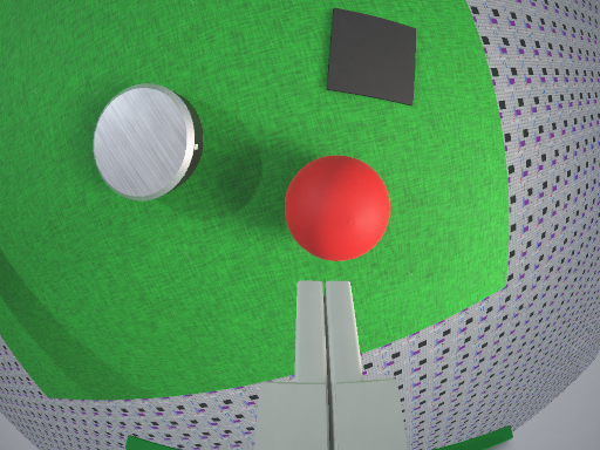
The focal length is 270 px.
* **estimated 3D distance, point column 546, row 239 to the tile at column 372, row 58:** 193 cm
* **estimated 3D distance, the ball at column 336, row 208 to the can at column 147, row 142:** 13 cm
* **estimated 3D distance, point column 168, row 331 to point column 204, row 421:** 171 cm
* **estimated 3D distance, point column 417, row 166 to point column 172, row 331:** 28 cm
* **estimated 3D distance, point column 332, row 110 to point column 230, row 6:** 12 cm
